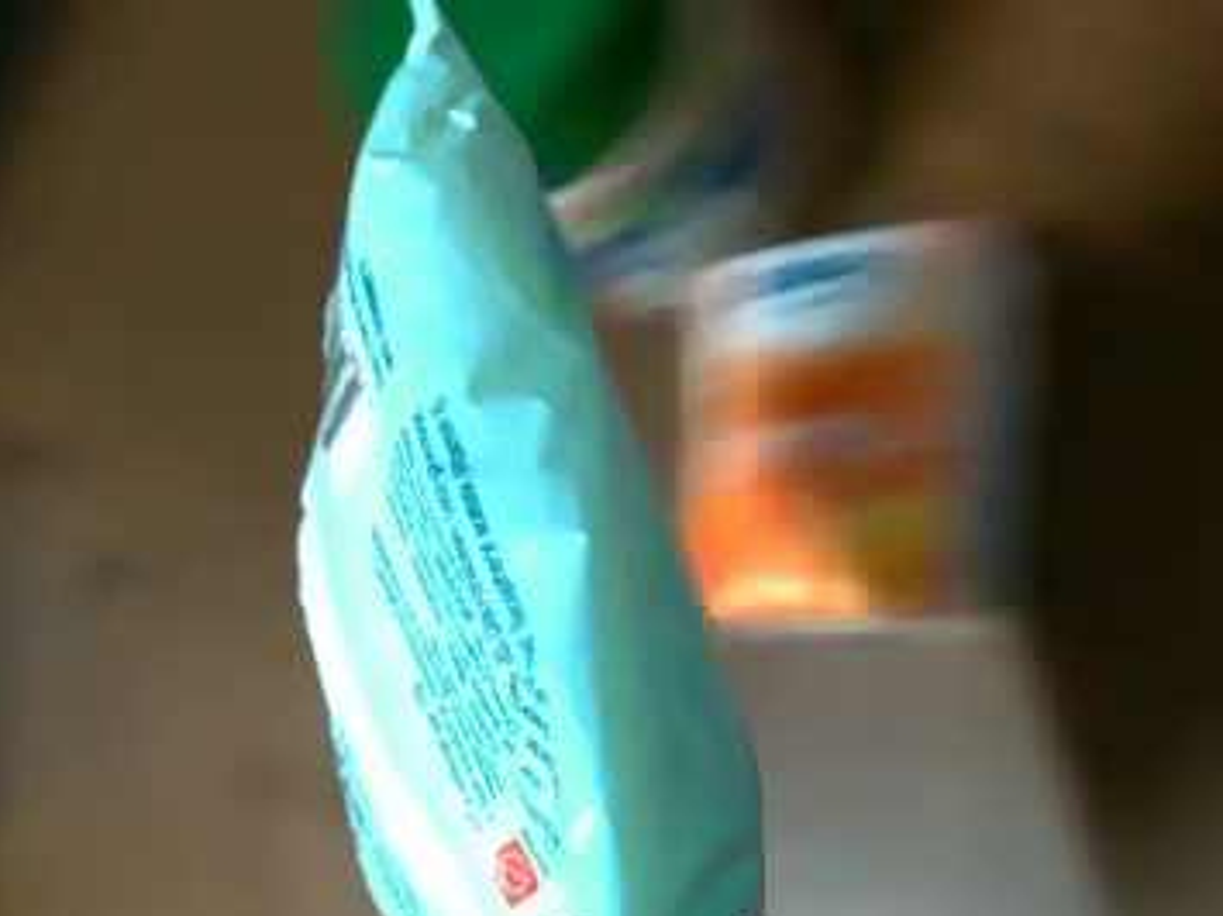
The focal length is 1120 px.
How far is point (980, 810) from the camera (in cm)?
20.5
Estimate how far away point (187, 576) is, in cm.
34.8
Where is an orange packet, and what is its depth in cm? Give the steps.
Position in the image: (849, 342)
Edges: (849, 235), (849, 621)
Span in pixels = 621 − 235 = 386 px
Physical span ≈ 6.8 cm
Depth = focal length × physical span ÷ span in pixels = 1120 × 6.8 ÷ 386 = 19.7 cm
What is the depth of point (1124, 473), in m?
0.20
